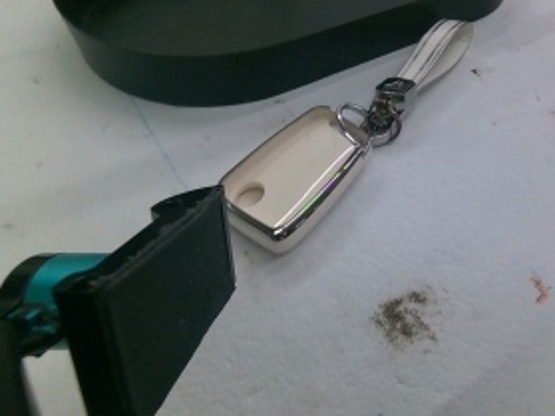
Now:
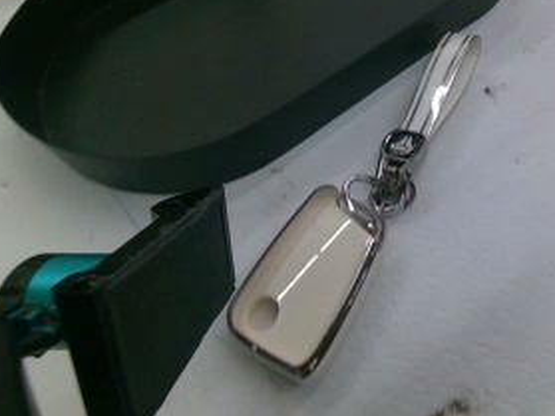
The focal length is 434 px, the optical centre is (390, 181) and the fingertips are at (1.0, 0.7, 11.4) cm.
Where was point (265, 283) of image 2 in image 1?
[256, 172]
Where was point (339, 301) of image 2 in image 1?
[319, 189]
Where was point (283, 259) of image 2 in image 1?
[274, 157]
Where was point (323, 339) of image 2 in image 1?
[300, 216]
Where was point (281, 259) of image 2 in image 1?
[272, 157]
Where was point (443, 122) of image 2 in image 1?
[432, 84]
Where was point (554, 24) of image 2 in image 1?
[538, 34]
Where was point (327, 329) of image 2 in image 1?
[305, 209]
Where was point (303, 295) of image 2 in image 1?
[287, 183]
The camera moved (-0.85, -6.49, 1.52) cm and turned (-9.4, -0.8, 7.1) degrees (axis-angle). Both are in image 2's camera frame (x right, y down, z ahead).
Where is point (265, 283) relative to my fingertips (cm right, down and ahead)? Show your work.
Match in image 1: (256, 172)
Lens distortion: small
Corrected for the turn = (256, 172) rotated by (9.4, 0.8, -7.1) degrees = (256, 117)
Disparity in y = 117 - 283 = -166 px
Pixels from centre = 117 - 181 = -64 px
Depth = (focal length * move down - pixels from centre * move ahead) / disparity = (434 * (-6.49) - (-64) * 1.52) / (-166) = (-2816.66 - (-97.28)) / (-166) = -2719.38 / (-166) = 16.4 cm
Right of the camera = (x - centre x) * depth / focal length = (265 - 390) * 16.4 / 434 = -4.7 cm
Down from the camera = (y - centre y) * depth / focal length = (283 - 181) * 16.4 / 434 = 3.9 cm
From the fingertips = (right, down, depth) - fingertips = (-4.7, 3.9, 16.4) - (1.0, 0.7, 11.4) = (-5.7, 3.2, 5.0) cm
Would the fingertips close on that exact spot? no
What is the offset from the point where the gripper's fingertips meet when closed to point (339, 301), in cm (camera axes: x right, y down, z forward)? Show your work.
Match in image 1: (319, 189)
Lens distortion: small
Corrected for the turn = (319, 189) rotated by (9.4, 0.8, -7.1) degrees = (322, 126)
Disparity in y = 126 - 301 = -175 px
Pixels from centre = 126 - 181 = -55 px
Depth = (focal length * move down - pixels from centre * move ahead) / disparity = (434 * (-6.49) - (-55) * 1.52) / (-175) = (-2816.66 - (-83.6)) / (-175) = -2733.06 / (-175) = 15.6 cm
Right of the camera = (x - centre x) * depth / focal length = (339 - 390) * 15.6 / 434 = -1.8 cm
Down from the camera = (y - centre y) * depth / focal length = (301 - 181) * 15.6 / 434 = 4.3 cm
From the fingertips = (right, down, depth) - fingertips = (-1.8, 4.3, 15.6) - (1.0, 0.7, 11.4) = (-2.8, 3.6, 4.2) cm
Would the fingertips close on that exact spot? no
